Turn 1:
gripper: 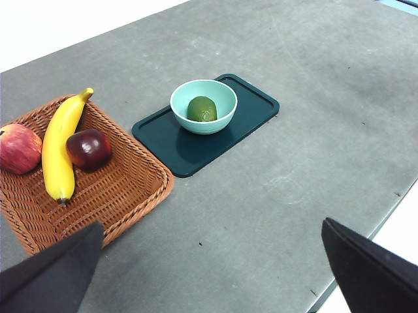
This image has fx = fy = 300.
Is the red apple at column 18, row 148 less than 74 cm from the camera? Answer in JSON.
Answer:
{"answer": true}
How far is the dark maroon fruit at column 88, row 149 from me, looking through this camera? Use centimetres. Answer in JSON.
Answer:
{"answer_cm": 44.0}
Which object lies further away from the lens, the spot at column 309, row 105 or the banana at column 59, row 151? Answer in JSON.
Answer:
{"answer": "spot at column 309, row 105"}
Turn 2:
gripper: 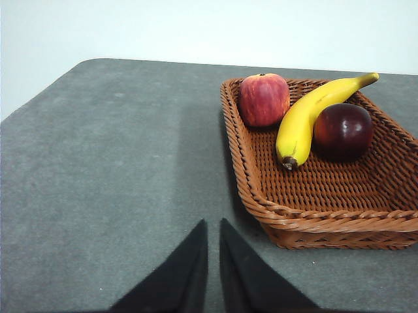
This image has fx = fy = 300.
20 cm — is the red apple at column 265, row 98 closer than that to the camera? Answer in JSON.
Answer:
{"answer": false}
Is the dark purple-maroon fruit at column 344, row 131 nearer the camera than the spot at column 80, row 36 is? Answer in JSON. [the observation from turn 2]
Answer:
{"answer": true}
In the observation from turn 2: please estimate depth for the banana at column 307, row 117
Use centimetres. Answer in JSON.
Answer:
{"answer_cm": 35.4}
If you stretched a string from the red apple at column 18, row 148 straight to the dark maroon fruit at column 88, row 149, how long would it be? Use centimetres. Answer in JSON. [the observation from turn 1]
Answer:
{"answer_cm": 9.9}
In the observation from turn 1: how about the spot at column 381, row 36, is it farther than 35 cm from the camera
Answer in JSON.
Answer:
{"answer": true}
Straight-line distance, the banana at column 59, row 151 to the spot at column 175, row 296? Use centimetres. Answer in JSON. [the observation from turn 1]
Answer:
{"answer_cm": 27.5}
